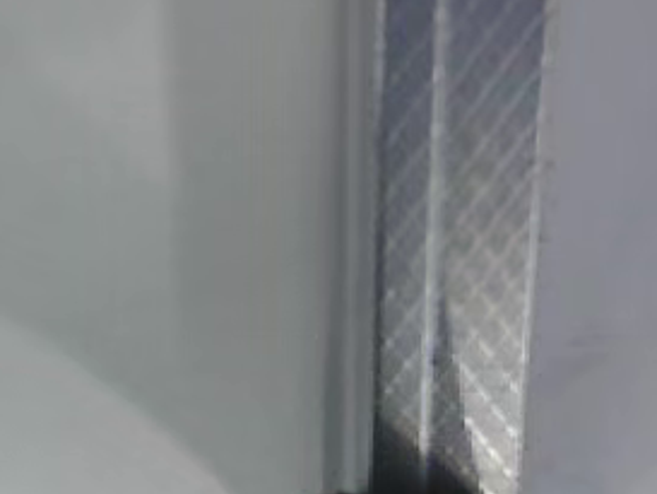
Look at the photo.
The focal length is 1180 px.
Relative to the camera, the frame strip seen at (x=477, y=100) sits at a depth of 10.8 cm.
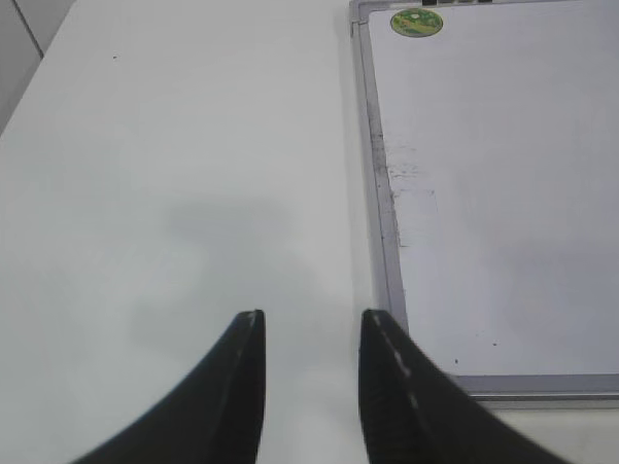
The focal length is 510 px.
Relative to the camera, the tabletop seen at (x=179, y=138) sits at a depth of 46.5 cm.
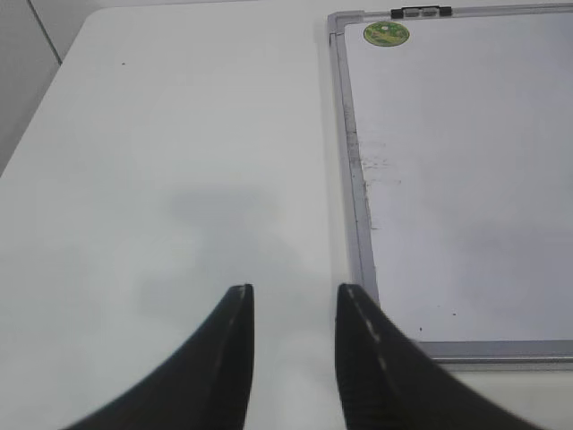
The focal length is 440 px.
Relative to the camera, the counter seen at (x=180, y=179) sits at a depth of 42.8 cm.
